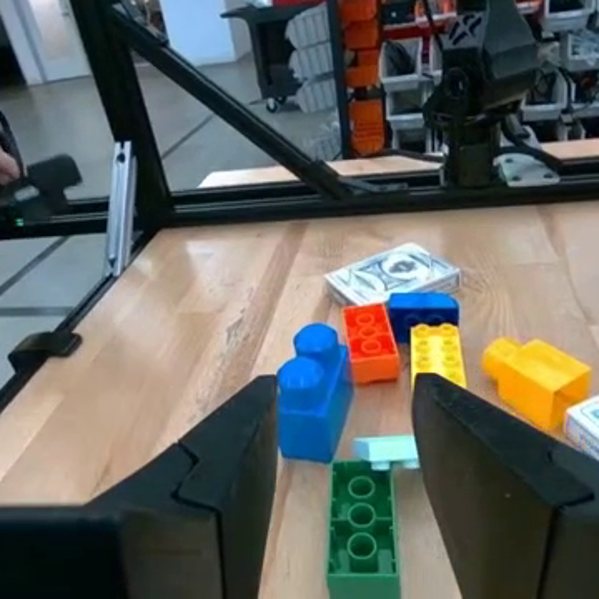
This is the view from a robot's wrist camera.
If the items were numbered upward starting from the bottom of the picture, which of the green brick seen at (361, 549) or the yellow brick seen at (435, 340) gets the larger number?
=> the yellow brick
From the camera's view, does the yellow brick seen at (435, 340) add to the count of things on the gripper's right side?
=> yes
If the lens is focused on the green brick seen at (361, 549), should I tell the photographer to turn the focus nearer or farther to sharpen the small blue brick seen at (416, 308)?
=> farther
